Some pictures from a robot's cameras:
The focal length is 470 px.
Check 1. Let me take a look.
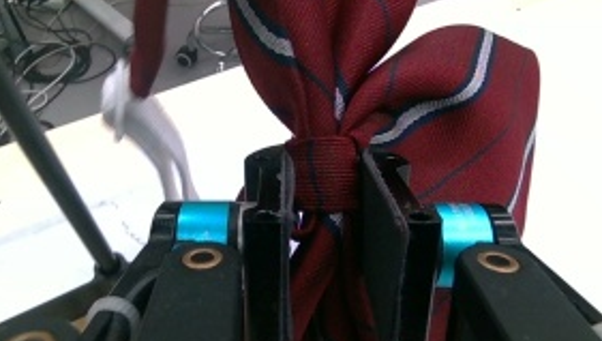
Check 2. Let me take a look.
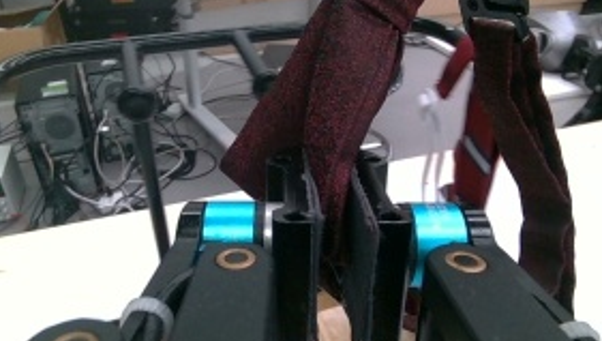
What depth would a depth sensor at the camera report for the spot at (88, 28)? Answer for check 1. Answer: Close to 1523 millimeters.
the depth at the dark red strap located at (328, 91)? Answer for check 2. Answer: It's 93 millimeters away.
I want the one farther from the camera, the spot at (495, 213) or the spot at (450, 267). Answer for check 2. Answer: the spot at (495, 213)
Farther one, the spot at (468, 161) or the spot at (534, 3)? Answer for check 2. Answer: I'd go with the spot at (534, 3).
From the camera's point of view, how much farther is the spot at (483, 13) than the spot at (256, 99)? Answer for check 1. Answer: 82 millimeters, approximately.
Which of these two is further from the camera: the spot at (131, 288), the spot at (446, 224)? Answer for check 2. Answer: The spot at (131, 288), I'd say.
